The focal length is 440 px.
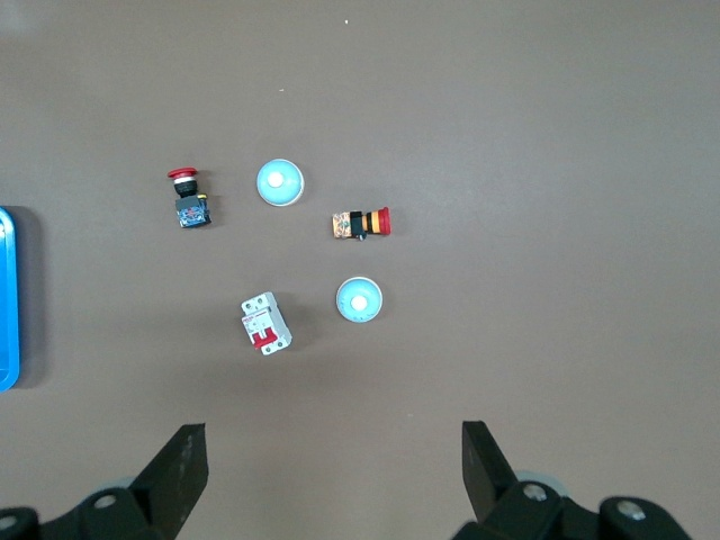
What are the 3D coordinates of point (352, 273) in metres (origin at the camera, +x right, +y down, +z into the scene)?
(-0.014, 0.003, 0.617)

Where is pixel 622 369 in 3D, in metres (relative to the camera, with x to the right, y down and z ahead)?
(0.376, 0.141, 0.624)

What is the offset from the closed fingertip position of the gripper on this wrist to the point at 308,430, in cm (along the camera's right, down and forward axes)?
(-6.8, 17.2, 47.1)

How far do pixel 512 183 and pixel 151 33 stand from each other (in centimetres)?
54.1

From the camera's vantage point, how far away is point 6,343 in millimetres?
607

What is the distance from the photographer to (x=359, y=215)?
0.583 m

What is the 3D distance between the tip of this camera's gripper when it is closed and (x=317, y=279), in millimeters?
460

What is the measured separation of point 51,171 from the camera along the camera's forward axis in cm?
61.0

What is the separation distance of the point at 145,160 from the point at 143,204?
0.201 ft

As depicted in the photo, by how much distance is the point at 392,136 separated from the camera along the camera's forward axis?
0.602 meters

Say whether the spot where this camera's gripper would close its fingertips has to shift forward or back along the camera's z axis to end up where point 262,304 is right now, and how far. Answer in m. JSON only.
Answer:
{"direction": "forward", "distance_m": 0.415}

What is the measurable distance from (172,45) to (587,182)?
0.606 meters

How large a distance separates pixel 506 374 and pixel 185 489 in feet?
1.855

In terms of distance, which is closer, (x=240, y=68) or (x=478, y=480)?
(x=478, y=480)

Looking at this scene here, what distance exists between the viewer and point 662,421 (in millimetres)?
629

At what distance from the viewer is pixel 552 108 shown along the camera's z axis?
597mm

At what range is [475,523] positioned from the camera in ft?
0.280

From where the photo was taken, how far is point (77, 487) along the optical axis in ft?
2.117

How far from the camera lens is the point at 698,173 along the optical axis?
0.601m

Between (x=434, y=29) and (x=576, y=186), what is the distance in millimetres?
291

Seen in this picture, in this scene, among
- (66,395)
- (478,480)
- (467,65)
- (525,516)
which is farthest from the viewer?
(66,395)

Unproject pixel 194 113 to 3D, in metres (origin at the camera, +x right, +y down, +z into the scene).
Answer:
(-0.234, -0.221, 0.602)

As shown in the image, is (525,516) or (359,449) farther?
(359,449)

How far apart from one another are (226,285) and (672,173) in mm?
645

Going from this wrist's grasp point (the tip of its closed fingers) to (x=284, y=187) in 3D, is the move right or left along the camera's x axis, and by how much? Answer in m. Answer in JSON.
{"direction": "left", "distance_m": 0.092}

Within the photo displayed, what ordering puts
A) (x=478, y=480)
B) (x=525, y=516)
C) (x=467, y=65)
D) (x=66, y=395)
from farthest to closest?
1. (x=66, y=395)
2. (x=467, y=65)
3. (x=478, y=480)
4. (x=525, y=516)

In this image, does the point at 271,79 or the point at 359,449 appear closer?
the point at 271,79
